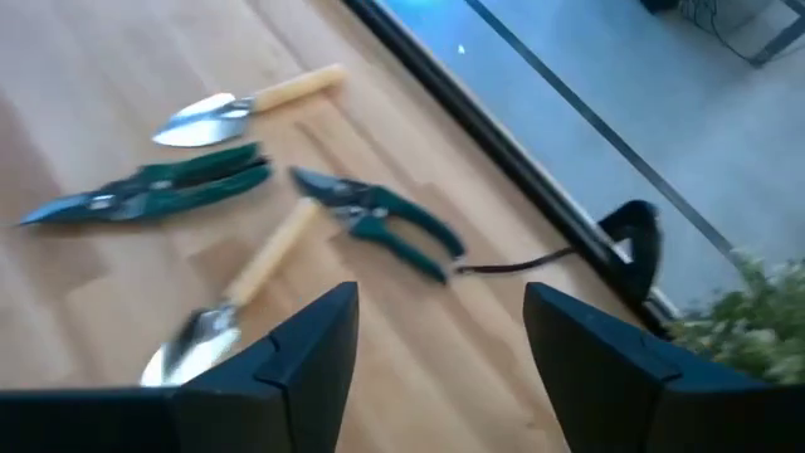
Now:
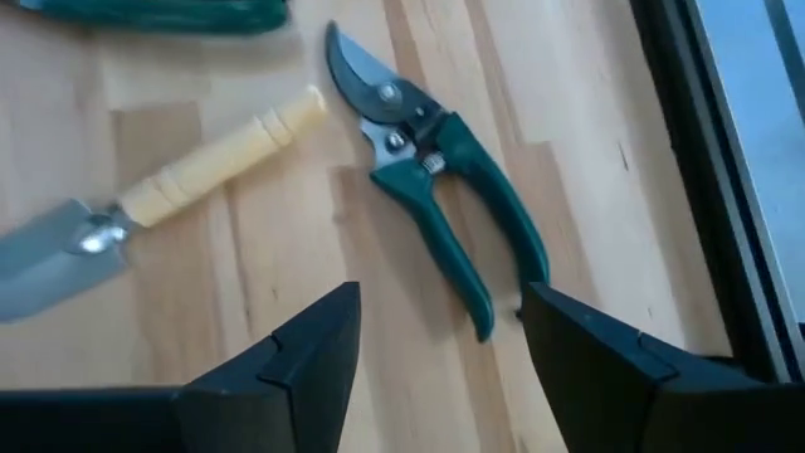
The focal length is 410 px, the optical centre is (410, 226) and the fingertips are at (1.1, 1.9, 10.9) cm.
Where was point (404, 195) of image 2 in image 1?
[372, 235]
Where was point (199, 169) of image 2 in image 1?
[261, 263]
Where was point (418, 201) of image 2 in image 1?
[381, 234]
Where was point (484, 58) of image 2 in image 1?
[380, 155]
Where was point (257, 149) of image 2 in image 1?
[286, 243]
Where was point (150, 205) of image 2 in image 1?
[244, 290]
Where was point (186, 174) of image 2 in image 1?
[254, 268]
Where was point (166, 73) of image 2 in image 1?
[210, 226]
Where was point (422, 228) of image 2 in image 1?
[389, 247]
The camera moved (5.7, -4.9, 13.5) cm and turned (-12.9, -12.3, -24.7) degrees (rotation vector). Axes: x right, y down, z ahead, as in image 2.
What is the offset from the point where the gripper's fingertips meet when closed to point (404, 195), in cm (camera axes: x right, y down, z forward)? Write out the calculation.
Same point in image 1: (372, 235)
Lens distortion: small
Corrected for the turn = (372, 235) rotated by (12.9, 12.3, 24.7) degrees = (478, 146)
Parallax in x = 478 − 404 = 74 px
Pixels from centre = 478 − 410 = 68 px
Depth = (focal length × move right − pixels from centre × move ahead) / parallax = (410 × 5.7 − 68 × 13.5) / 74 = (2337 − 918) / 74 = 1419 / 74 = 19.2 cm
Right of the camera = (x − centre x) × depth / focal length = (404 − 410) × 19.2 / 410 = -0.3 cm
Down from the camera = (y − centre y) × depth / focal length = (195 − 226) × 19.2 / 410 = -1.5 cm
From the fingertips = (right, down, depth) − fingertips = (-0.3, -1.5, 19.2) − (1.1, 1.9, 10.9) = (-1.4, -3.4, 8.3) cm
If I closed now, would that point be between the fingertips? no
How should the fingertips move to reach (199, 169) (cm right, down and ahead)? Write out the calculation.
Same point in image 1: (261, 263)
Lens distortion: small
Corrected for the turn = (261, 263) rotated by (12.9, 12.3, 24.7) degrees = (368, 128)
Parallax in x = 368 − 199 = 169 px
Pixels from centre = 368 − 410 = -42 px
Depth = (focal length × move right − pixels from centre × move ahead) / parallax = (410 × 5.7 − (-42) × 13.5) / 169 = (2337 − (-567)) / 169 = 2904 / 169 = 17.2 cm
Right of the camera = (x − centre x) × depth / focal length = (199 − 410) × 17.2 / 410 = -8.9 cm
Down from the camera = (y − centre y) × depth / focal length = (169 − 226) × 17.2 / 410 = -2.4 cm
From the fingertips = (right, down, depth) − fingertips = (-8.9, -2.4, 17.2) − (1.1, 1.9, 10.9) = (-10.0, -4.3, 6.3) cm
If I closed now, would that point be between the fingertips? no
